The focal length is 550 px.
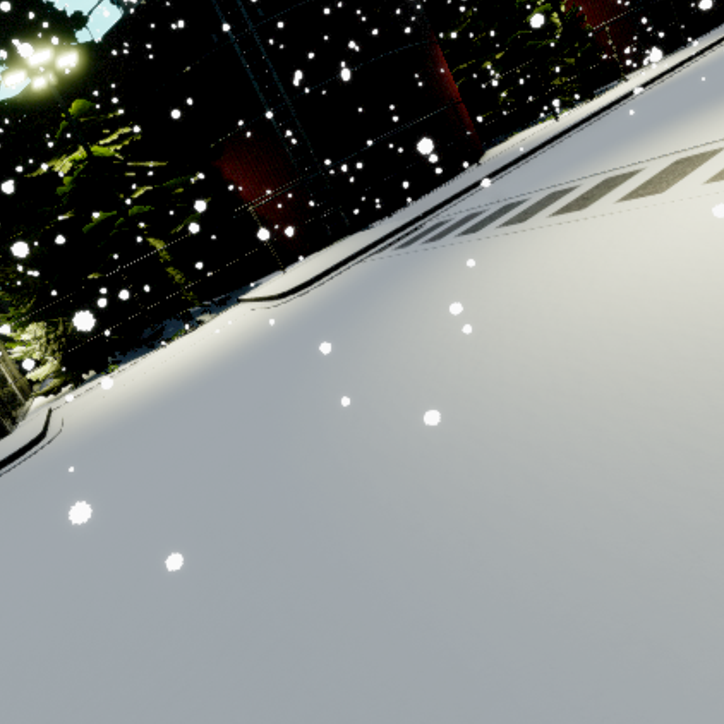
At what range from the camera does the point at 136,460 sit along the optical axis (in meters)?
8.50

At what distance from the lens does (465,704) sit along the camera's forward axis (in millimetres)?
2748

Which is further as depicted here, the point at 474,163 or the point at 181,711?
the point at 474,163

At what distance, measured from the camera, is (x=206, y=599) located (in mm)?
4330

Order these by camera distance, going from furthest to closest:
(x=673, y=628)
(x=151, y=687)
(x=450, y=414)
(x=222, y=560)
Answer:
(x=450, y=414)
(x=222, y=560)
(x=151, y=687)
(x=673, y=628)

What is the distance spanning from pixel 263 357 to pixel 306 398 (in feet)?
11.9

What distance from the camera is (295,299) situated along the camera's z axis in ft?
50.8

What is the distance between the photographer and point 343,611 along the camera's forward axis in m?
3.61

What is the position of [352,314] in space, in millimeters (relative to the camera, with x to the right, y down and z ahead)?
(-227, -953, 10669)

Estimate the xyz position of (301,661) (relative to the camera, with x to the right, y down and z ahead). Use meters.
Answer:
(-0.38, 1.75, 3.39)

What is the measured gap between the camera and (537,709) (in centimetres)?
260

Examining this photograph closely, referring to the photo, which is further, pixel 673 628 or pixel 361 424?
pixel 361 424

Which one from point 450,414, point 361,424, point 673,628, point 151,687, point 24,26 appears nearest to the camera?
point 673,628

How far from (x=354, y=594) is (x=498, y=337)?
366 centimetres

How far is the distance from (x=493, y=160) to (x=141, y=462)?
20.8 meters

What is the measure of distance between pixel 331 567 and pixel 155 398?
9.21m

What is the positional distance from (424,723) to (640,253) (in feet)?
19.3

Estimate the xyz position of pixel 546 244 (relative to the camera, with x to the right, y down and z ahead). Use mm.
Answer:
(2885, -1909, 8977)

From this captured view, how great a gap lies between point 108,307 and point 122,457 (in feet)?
41.2

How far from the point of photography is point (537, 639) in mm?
2905

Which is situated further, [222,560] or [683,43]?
[683,43]

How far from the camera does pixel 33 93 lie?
1915cm

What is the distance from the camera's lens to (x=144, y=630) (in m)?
4.31
